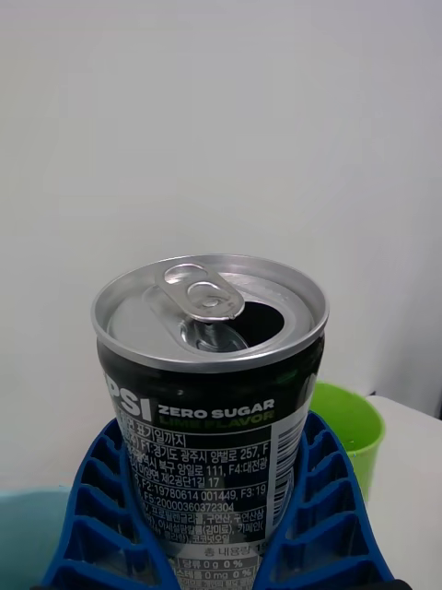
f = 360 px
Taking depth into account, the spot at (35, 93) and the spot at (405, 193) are 75 cm apart.
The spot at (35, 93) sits 32 cm from the camera.
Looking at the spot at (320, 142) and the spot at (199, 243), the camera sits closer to the spot at (199, 243).
